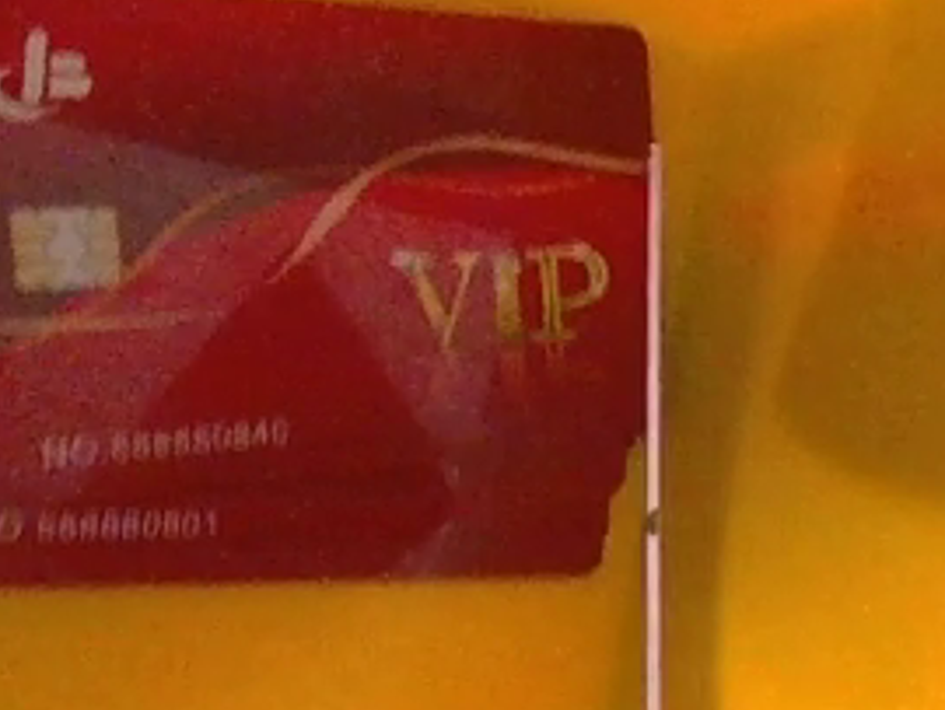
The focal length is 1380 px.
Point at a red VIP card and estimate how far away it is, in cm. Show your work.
Pixel: (274, 278)
Edges: (280, 1), (280, 575)
Span in pixels = 575 − 1 = 574 px
Actual span ≈ 6.6 cm
Distance = focal length × actual span / span in pixels = 1380 × 6.6 / 574 = 15.9 cm
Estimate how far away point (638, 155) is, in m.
0.178
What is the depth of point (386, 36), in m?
0.161
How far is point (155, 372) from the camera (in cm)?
15.3
